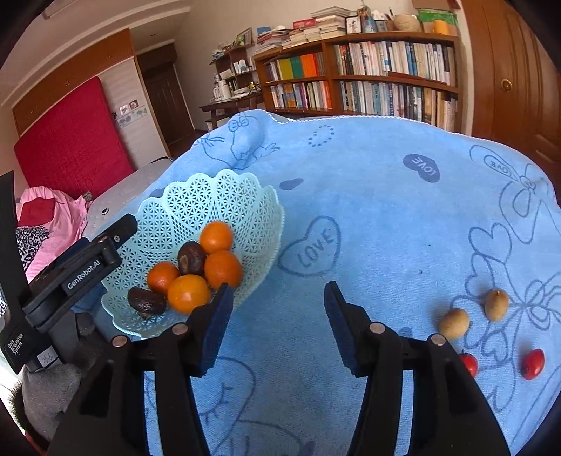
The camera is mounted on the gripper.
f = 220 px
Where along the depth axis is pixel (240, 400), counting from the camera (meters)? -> Pixel (240, 400) is at a depth of 0.125 m.
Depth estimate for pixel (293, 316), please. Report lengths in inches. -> Pixel (293, 316) has a depth from the camera of 6.7 in.
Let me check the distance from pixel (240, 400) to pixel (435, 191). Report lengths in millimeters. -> The direct distance between pixel (240, 400) and pixel (435, 191) works out to 319 mm.
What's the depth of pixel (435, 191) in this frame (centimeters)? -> The distance from the camera to pixel (435, 191) is 23.1 cm.
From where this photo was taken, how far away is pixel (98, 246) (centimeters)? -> The camera sees pixel (98, 246) at a depth of 9.8 cm.
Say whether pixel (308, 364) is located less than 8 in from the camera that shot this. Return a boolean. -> true
